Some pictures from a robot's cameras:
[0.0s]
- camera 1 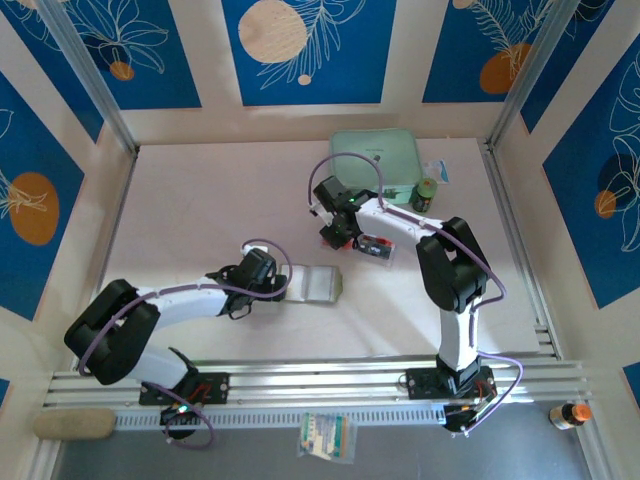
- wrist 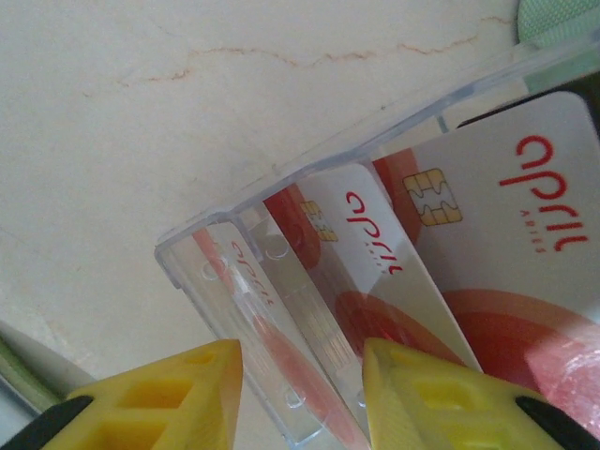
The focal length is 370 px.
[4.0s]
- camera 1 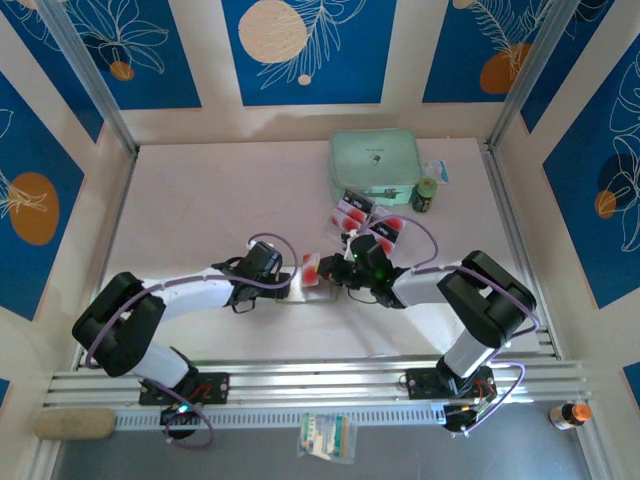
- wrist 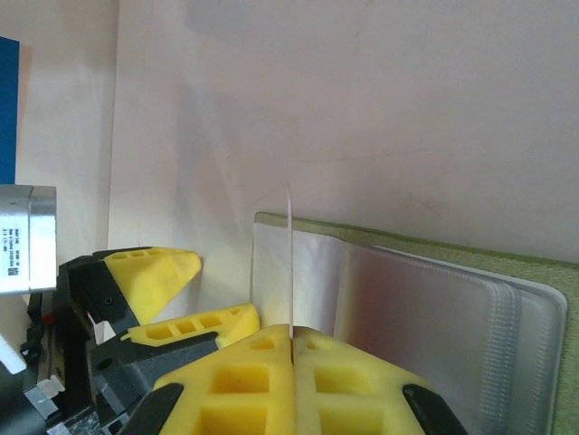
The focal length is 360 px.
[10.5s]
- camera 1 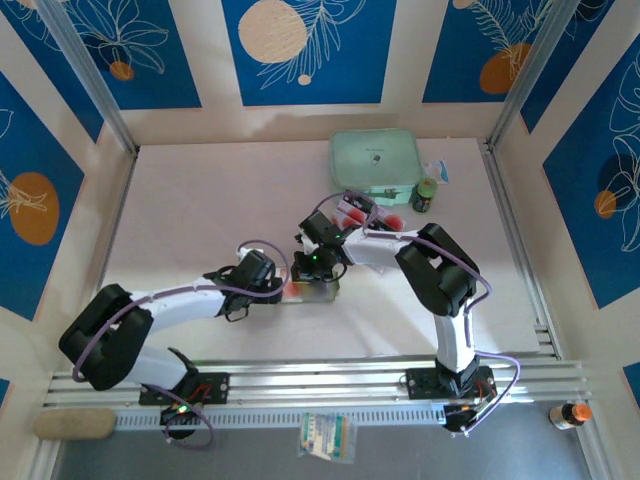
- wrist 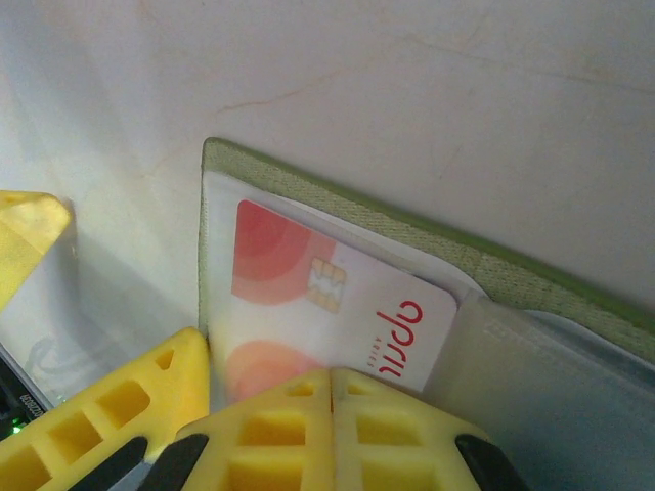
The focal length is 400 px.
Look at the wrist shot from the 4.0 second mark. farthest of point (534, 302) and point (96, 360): Point (96, 360).
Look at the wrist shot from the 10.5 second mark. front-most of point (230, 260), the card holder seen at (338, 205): The card holder seen at (338, 205).
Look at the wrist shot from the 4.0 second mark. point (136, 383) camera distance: 13.8 cm.
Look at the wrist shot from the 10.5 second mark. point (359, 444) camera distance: 6.1 cm.
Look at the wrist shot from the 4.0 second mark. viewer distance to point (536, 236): 9.2 cm.
